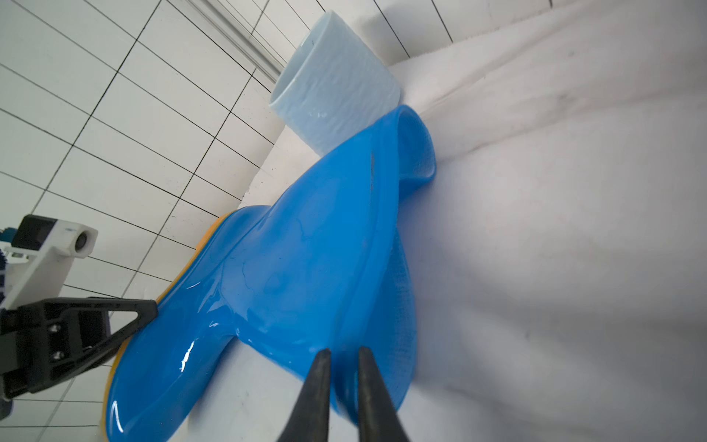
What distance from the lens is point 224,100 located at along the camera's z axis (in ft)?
1.68

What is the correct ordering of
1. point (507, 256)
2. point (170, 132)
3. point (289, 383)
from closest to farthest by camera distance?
1. point (507, 256)
2. point (289, 383)
3. point (170, 132)

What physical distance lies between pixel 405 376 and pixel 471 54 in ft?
0.70

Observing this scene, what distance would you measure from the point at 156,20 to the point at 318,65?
445mm

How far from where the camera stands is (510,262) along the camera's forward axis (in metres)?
0.11

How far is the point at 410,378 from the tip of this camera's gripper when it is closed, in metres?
0.03

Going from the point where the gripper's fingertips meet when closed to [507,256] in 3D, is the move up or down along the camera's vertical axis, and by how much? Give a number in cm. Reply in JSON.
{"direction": "up", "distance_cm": 3.6}

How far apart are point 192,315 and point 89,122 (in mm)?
426

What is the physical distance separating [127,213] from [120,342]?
349mm

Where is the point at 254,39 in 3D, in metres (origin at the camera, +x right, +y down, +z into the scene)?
(-0.169, -0.313, 0.460)

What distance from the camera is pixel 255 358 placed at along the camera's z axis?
0.22m

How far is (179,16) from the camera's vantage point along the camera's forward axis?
453 mm

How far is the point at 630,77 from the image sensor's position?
0.10 meters

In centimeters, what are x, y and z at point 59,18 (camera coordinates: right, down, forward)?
(-44.5, -29.3, 38.3)

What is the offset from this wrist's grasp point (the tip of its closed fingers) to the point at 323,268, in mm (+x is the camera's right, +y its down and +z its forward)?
(-17, -27, 39)

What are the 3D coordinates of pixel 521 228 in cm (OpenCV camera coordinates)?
(7.8, 0.3, 10.9)

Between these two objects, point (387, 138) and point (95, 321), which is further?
point (95, 321)

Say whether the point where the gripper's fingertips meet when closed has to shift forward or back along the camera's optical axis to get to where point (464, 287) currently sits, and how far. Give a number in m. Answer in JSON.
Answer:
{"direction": "forward", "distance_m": 0.022}

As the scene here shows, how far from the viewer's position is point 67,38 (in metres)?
0.39

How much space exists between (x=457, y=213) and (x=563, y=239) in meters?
0.05

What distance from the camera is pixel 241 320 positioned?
18.1 cm

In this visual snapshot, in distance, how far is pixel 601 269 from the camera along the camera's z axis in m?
0.09

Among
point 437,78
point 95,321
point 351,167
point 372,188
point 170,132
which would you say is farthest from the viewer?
point 170,132

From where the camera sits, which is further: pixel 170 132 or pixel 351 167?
pixel 170 132

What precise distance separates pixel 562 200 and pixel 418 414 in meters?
0.10

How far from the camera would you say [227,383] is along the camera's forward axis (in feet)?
0.78
